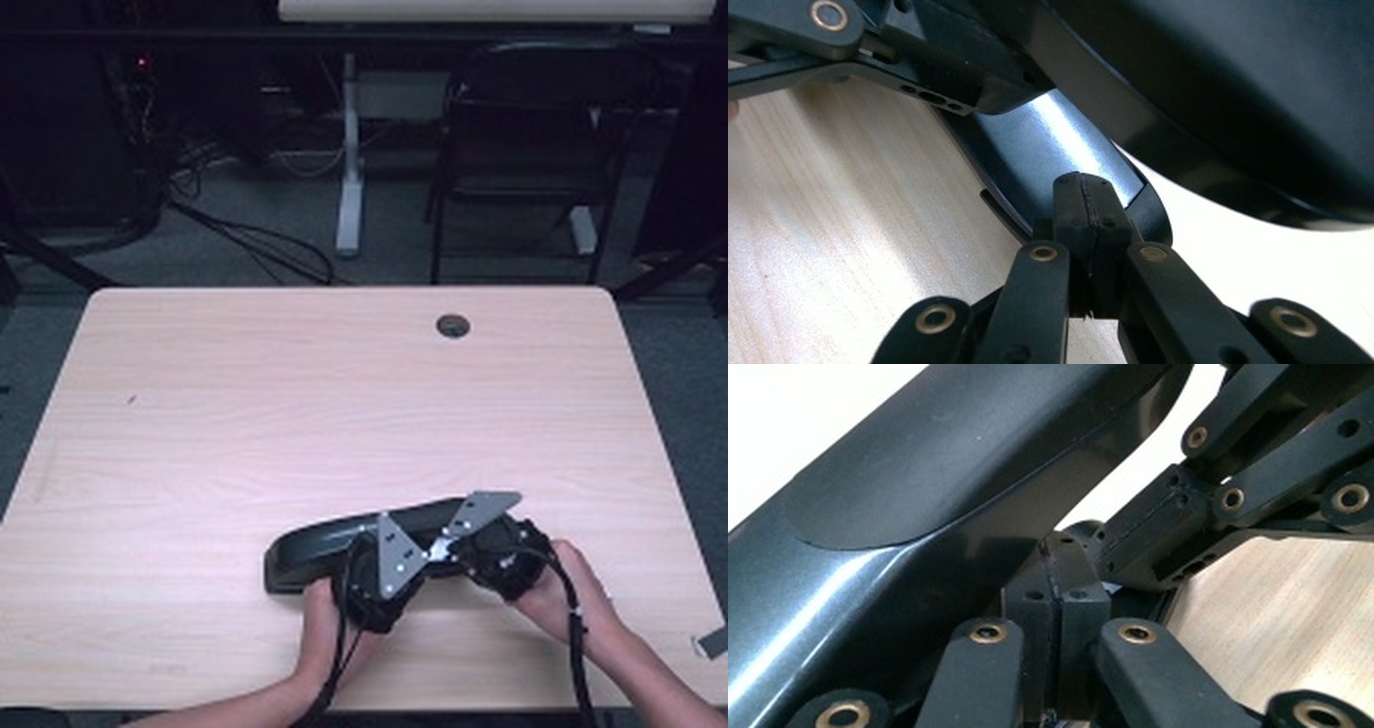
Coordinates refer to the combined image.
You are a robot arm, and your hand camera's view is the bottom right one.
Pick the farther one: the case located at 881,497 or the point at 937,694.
case located at 881,497
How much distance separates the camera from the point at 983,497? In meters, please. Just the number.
0.076
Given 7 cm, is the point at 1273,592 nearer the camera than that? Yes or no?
no
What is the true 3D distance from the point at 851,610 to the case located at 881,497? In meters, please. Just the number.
0.024
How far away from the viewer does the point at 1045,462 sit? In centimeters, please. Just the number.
7.9
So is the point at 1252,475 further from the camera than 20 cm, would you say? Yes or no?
no
